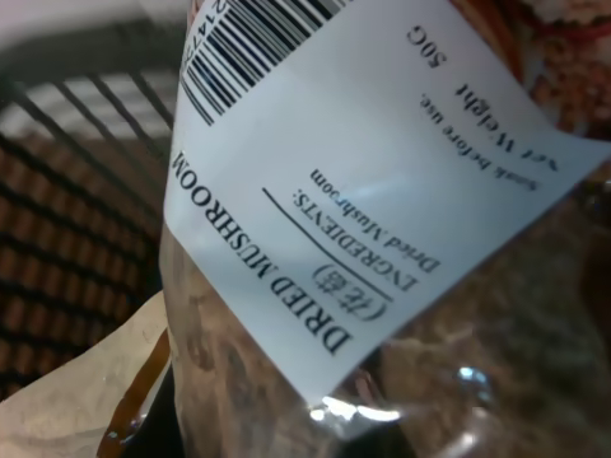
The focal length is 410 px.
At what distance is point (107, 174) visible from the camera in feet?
1.249

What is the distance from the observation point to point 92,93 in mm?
298

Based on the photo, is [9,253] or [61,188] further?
[61,188]

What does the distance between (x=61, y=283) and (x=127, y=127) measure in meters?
0.158

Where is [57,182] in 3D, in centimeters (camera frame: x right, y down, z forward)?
(-22.4, -4.2, 35.2)

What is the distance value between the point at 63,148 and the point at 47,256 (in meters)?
0.098

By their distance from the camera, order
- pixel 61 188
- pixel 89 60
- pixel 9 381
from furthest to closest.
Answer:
pixel 61 188 > pixel 9 381 > pixel 89 60

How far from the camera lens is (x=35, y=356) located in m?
0.331

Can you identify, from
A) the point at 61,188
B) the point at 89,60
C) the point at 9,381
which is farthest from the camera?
the point at 61,188

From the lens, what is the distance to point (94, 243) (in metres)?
0.394

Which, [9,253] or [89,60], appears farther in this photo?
[9,253]

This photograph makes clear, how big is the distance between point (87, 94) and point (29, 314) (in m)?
0.192

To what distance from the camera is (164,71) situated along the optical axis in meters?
0.265

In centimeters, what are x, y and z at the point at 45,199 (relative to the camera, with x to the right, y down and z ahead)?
(-23.0, -2.6, 34.3)

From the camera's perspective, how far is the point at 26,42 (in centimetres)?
26.6

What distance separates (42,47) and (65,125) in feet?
0.247

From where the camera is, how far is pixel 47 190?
345 mm

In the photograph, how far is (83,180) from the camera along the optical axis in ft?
1.217

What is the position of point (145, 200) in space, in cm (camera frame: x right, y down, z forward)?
(-17.3, -3.1, 43.2)

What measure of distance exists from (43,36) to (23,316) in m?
0.224

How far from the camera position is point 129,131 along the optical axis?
33.5 centimetres

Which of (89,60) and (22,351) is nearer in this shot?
(89,60)

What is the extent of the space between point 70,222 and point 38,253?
42 mm
